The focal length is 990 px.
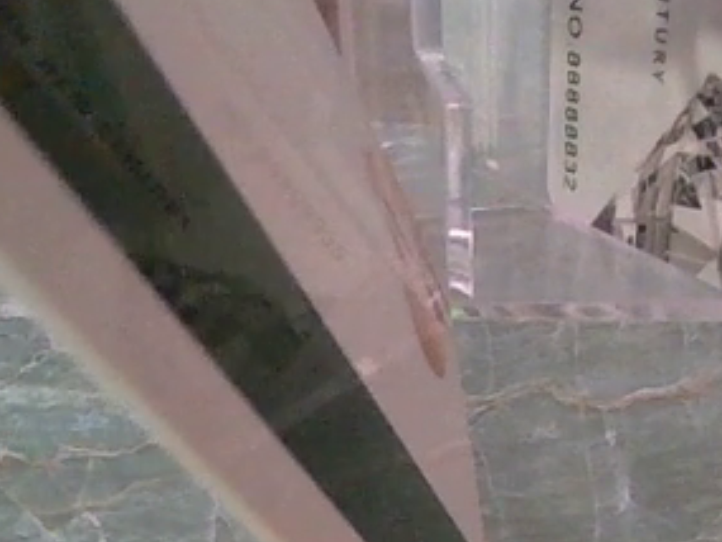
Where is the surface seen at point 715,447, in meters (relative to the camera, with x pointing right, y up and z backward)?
(0.070, -0.034, -0.186)

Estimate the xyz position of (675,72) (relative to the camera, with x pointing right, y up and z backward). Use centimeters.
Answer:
(3.4, 2.2, -10.7)

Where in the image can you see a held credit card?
[226,295]

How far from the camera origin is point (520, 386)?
7.04 inches

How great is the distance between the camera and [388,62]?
15.4cm

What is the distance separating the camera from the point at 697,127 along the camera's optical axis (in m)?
0.105

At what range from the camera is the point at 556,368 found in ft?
0.584

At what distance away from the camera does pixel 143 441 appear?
17.9 cm

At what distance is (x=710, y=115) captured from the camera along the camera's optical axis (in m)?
0.103

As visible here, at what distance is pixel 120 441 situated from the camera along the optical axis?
0.179 meters

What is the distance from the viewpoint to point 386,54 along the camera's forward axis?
15.4 centimetres

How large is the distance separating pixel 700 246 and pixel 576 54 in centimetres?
3.1

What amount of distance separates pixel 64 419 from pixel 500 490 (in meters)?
0.079

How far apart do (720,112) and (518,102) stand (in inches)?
2.03

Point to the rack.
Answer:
[543, 257]
